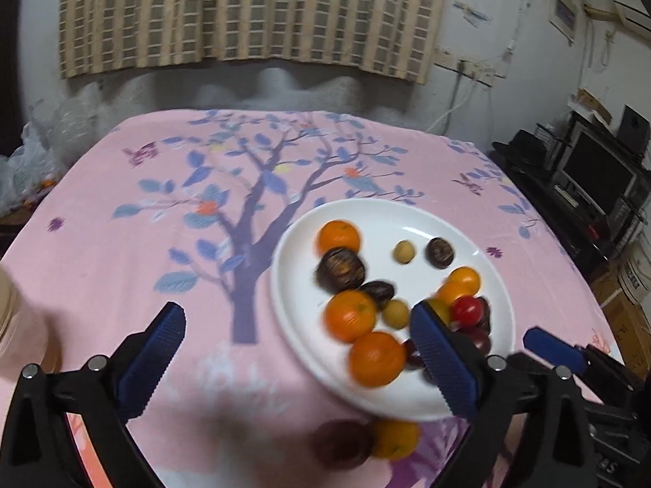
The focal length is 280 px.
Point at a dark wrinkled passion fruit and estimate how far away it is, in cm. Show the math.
Position in the image: (341, 270)
Endpoints: (316, 274), (363, 264)
Size in the image = √((363 - 316)² + (274 - 264)²) = 48 px
Physical size ≈ 4.3 cm
Depth = focal length · physical size / size in the image = 280 · 4.3 / 48 = 25.1 cm
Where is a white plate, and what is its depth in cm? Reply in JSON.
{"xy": [384, 223], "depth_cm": 32.4}
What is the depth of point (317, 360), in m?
0.185
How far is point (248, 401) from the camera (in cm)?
17.4
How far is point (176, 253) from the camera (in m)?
0.271
